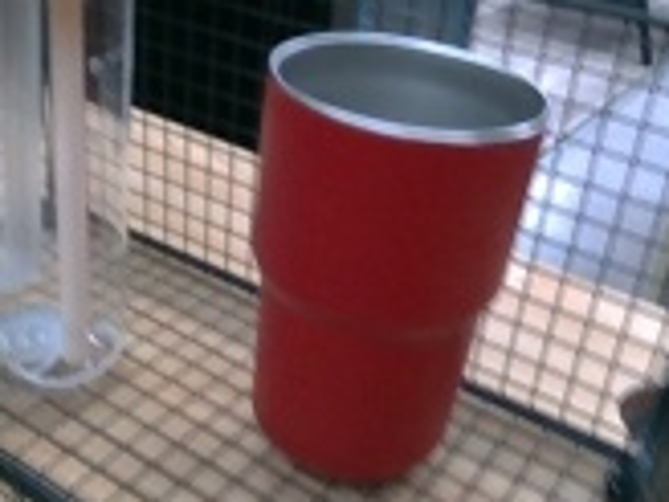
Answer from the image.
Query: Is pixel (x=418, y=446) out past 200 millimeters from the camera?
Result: yes
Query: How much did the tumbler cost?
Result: Can't tell from the photo
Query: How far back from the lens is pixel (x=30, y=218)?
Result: ~281 millimeters
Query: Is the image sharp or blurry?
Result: Somewhat blurry
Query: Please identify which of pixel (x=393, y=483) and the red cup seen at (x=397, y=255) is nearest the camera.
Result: the red cup seen at (x=397, y=255)
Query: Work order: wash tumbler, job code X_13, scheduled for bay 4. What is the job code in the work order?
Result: X_13
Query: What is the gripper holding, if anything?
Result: No gripper can be clearly seen holding anything in this photo.
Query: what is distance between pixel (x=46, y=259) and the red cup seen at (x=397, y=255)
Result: ~120 millimeters
